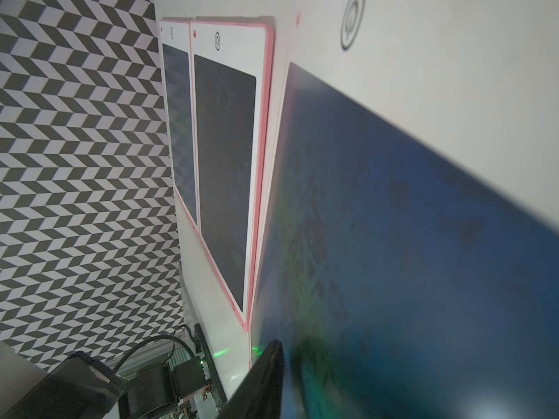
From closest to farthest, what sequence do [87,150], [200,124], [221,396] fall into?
[200,124]
[221,396]
[87,150]

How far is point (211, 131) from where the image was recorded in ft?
0.785

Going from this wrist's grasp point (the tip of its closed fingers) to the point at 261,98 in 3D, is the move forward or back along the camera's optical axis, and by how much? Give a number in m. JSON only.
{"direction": "forward", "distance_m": 0.051}

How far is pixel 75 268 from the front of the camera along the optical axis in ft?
1.925

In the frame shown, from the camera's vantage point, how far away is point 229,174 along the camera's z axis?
0.217 meters

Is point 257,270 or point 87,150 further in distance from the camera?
point 87,150

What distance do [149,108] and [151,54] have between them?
0.299 feet

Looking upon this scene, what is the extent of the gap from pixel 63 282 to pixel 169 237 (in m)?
0.225

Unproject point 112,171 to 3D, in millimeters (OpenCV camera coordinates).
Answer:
(-344, -74, 535)

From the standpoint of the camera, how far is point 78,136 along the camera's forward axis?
48.4 cm

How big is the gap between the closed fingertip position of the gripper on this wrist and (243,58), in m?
0.160

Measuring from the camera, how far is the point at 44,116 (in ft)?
1.475

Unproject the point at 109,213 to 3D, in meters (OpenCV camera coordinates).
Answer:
(-0.372, 0.008, 0.567)

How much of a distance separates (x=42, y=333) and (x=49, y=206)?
12.70 inches

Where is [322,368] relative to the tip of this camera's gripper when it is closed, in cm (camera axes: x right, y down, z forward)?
(1.4, 3.2, 3.7)

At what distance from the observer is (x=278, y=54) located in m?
0.128

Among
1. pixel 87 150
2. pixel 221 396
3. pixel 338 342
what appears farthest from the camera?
pixel 87 150

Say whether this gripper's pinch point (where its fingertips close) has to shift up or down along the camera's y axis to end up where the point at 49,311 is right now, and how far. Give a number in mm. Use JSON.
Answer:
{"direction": "down", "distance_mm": 167}

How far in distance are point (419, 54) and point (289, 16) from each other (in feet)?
0.262

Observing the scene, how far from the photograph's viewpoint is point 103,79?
1.525 ft

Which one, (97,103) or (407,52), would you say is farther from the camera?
(97,103)

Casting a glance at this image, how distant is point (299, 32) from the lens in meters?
0.105

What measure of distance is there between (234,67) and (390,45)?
0.134m

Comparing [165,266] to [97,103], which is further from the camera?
[165,266]

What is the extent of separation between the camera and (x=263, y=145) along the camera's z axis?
159 mm

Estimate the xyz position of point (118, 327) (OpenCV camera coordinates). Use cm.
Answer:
(-44.6, 31.1, 71.1)

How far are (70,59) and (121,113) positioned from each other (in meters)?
0.095
